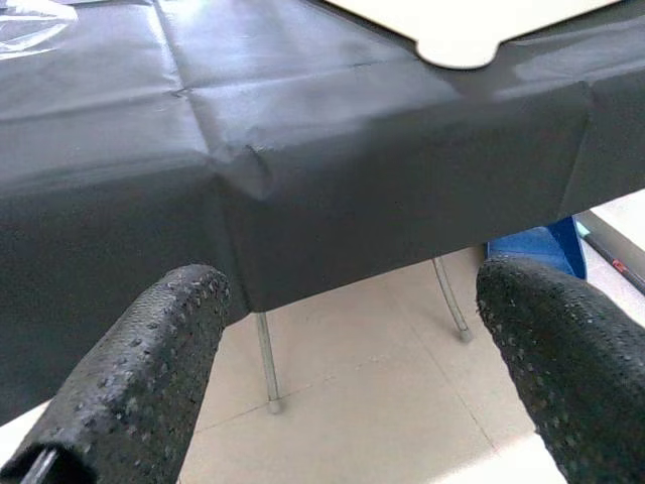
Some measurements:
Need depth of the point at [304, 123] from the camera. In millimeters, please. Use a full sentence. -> Looking through the camera, the point at [304, 123] is about 246 millimeters away.
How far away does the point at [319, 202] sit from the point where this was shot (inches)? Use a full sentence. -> In this image, the depth of the point at [319, 202] is roughly 9.9 inches.
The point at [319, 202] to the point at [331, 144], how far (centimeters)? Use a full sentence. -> In the real scene, the point at [319, 202] and the point at [331, 144] are separated by 3.5 centimeters, point to point.
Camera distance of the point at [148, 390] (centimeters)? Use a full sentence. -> Along the camera's viewing axis, the point at [148, 390] is 6.2 centimeters out.
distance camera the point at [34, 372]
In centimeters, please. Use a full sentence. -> The camera sees the point at [34, 372] at a depth of 24.9 centimeters.
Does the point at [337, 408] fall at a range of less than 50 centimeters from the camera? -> no
